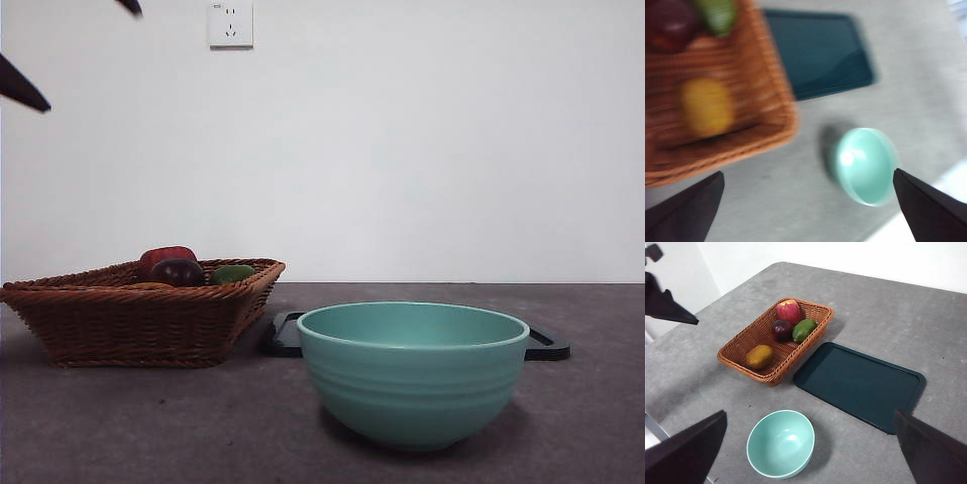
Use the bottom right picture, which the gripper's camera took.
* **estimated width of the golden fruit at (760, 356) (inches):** 3
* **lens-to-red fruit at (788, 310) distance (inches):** 25
